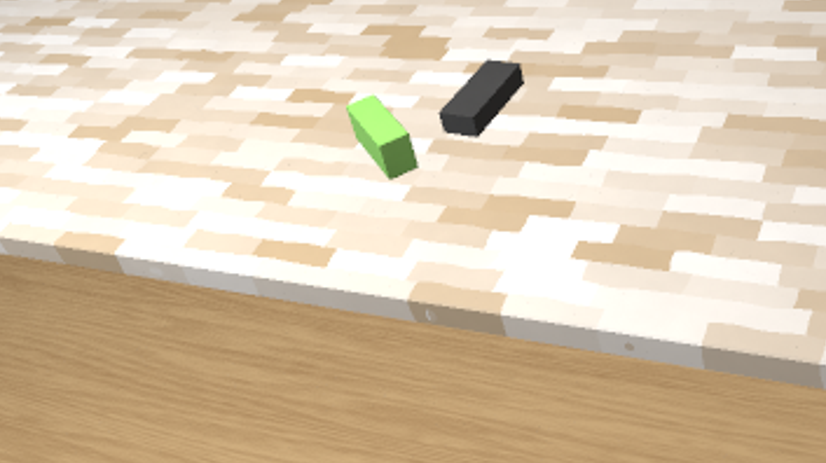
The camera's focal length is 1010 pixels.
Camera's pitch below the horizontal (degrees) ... 38
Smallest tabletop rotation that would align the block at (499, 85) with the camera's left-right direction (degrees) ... 57
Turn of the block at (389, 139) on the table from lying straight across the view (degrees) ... 66
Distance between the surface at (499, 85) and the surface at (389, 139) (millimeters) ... 146
